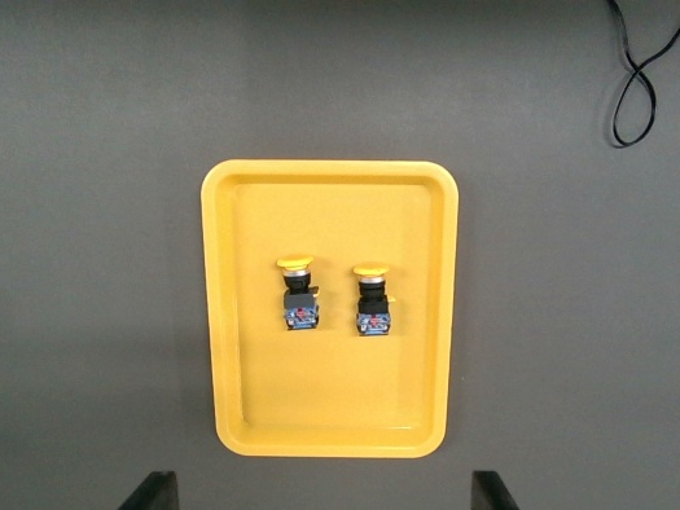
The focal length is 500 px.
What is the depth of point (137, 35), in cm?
51.1
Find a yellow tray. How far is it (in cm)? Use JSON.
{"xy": [328, 391], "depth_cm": 59.6}
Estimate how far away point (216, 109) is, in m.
0.53
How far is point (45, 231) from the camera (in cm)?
56.0
